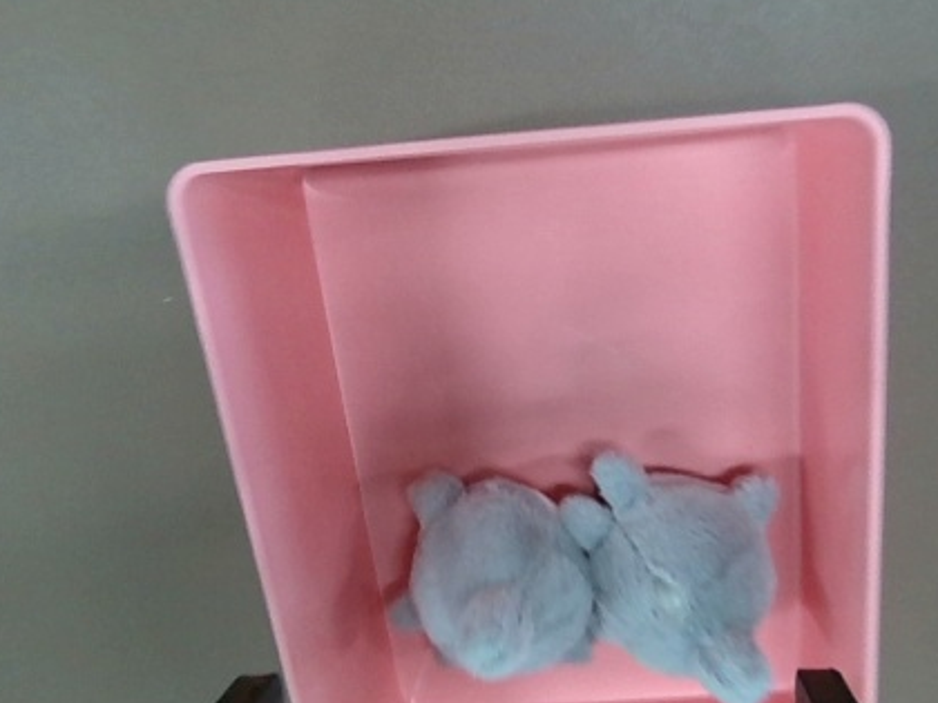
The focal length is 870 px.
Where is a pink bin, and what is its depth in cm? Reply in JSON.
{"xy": [505, 302], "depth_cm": 39.9}
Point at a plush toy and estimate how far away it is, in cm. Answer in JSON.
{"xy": [684, 574], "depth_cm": 36.8}
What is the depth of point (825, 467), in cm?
37.8
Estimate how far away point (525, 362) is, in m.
0.409
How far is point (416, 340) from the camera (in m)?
0.407
